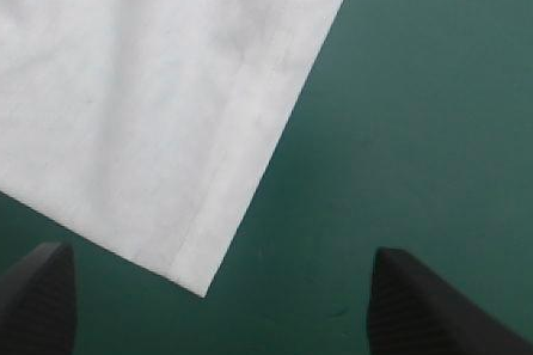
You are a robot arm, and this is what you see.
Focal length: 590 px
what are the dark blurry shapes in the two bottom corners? probably the gripper's fingers
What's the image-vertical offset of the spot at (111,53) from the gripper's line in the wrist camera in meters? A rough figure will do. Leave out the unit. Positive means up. 0.01
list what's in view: A white piece of cloth, a dark green surface and two dark gripper fingers.
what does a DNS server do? It translates domain names into IP addresses so computers can find each other.
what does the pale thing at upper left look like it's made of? It looks like thin white fabric.
